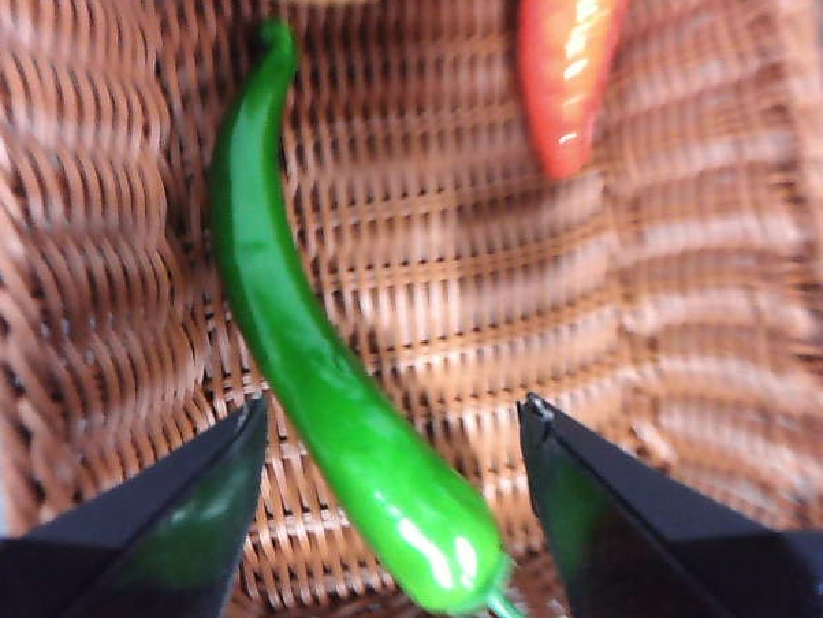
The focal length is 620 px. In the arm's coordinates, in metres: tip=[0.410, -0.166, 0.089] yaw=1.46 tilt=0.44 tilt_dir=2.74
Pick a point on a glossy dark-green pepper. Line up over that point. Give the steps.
Glossy dark-green pepper: at (423, 518)
Going straight down, the gripper lands at: (380, 413)
Offset right in the image: about 0.011 m
Offset up in the image: about -0.025 m
Image right, in the arm's axes = (cos(yaw), sin(yaw)) = (cos(1.46), sin(1.46)) = (0.111, 0.994)
Image up, in the arm's axes = (-sin(yaw), cos(yaw)) = (-0.994, 0.111)
Move = offset right * image right + offset up * image up = 0.011 * (0.111, 0.994) + (-0.025) * (-0.994, 0.111) = (0.026, 0.008) m
Target = tip + move = (0.410, -0.166) + (0.026, 0.008) = (0.436, -0.158) m
Length of the move = sqrt(0.026^2 + 0.008^2) = 0.027 m
Lined up to begin with (within 0.02 m)? 0.027 >= 0.02, so no
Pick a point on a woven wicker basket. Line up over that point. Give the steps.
Woven wicker basket: at (641, 290)
Going straight down, the gripper lands at: (380, 413)
Offset right in the image: about 0.087 m
Offset up in the image: about 0.034 m
Image right, in the arm's axes = (cos(yaw), sin(yaw)) = (cos(1.46), sin(1.46)) = (0.111, 0.994)
Image up, in the arm's axes = (-sin(yaw), cos(yaw)) = (-0.994, 0.111)
Move = offset right * image right + offset up * image up = 0.087 * (0.111, 0.994) + 0.034 * (-0.994, 0.111) = (-0.024, 0.090) m
Target = tip + move = (0.410, -0.166) + (-0.024, 0.090) = (0.386, -0.076) m
Length of the move = sqrt((-0.024)^2 + 0.090^2) = 0.093 m
Lined up to begin with (within 0.02 m)? 0.093 >= 0.02, so no
